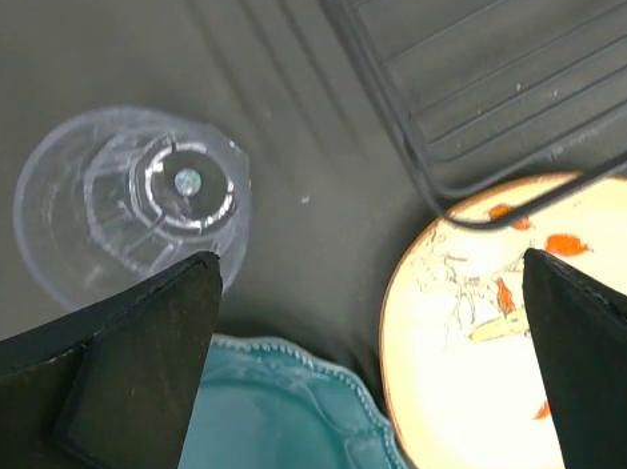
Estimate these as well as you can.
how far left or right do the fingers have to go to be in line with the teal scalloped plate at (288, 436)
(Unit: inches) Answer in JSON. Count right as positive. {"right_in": -1.8}
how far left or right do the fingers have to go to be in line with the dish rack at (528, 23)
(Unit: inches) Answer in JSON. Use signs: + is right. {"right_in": 3.3}
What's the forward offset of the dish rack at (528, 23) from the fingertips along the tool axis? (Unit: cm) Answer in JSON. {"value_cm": 16.6}
